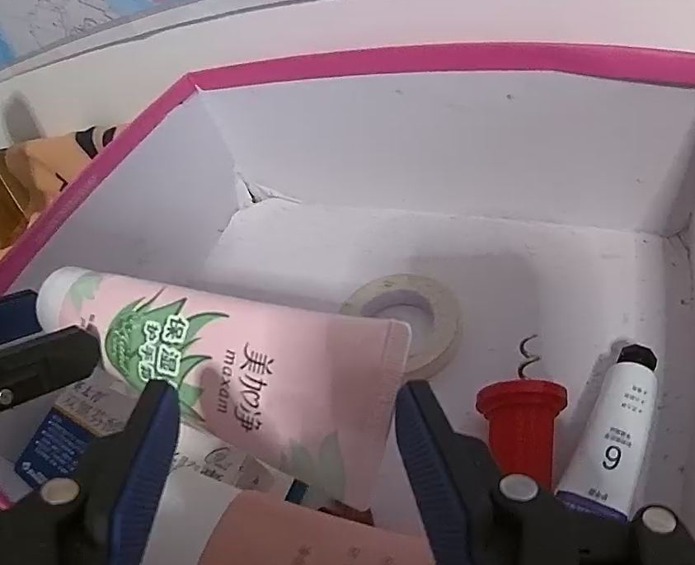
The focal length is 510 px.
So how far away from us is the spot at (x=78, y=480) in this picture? About 2.9 in from the camera.
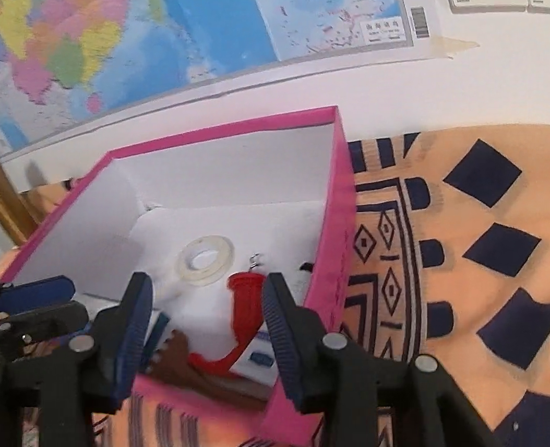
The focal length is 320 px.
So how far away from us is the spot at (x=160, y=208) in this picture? About 16.4 in from the camera.
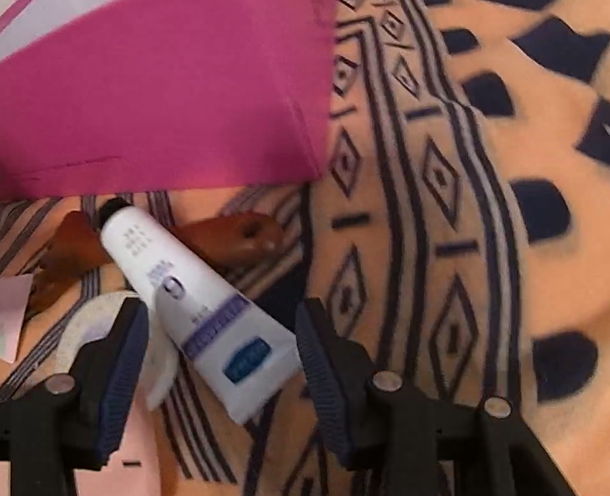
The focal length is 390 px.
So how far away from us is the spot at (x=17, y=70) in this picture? About 4.8 in from the camera.
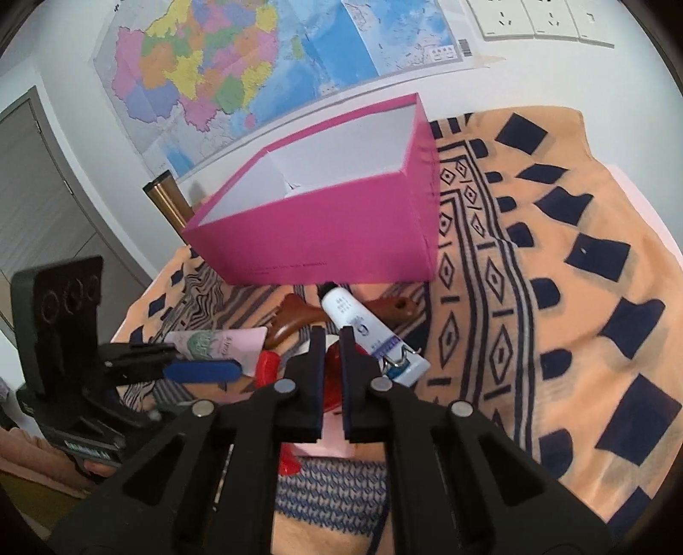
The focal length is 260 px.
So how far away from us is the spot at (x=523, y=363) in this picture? About 4.9 in from the camera.
